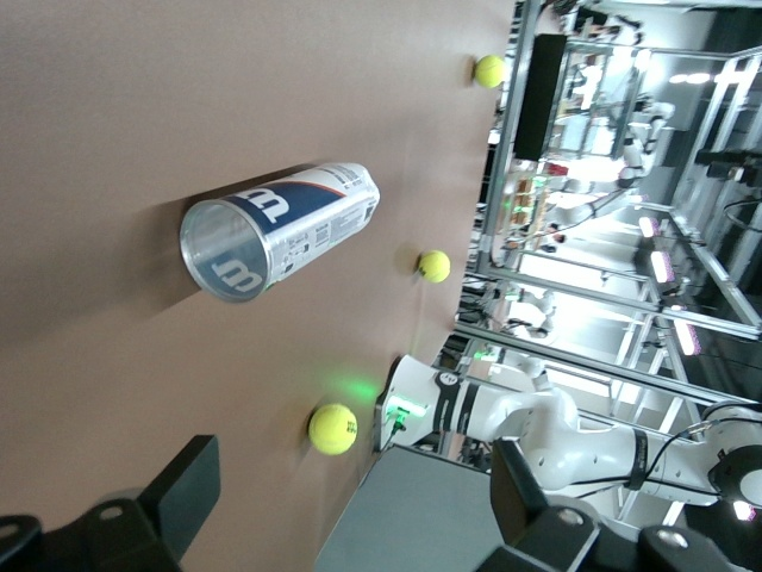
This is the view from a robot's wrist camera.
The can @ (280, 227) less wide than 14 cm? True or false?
true
